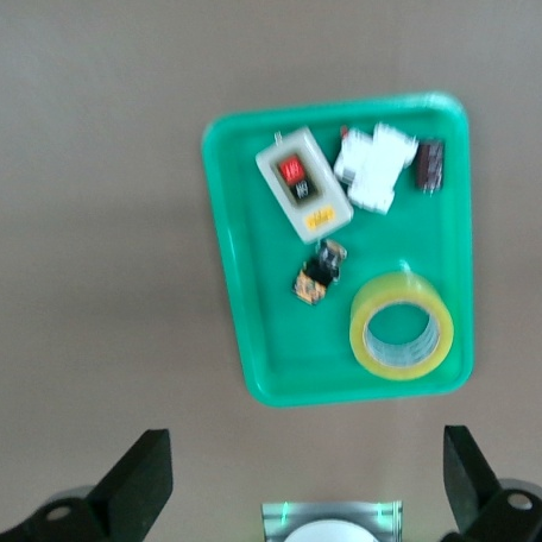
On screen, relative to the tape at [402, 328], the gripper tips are lower.
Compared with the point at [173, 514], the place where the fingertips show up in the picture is higher.
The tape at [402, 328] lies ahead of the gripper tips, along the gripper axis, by 38cm.
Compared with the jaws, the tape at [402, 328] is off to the right.
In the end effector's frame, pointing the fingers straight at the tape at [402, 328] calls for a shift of 8cm to the right and 5cm down.
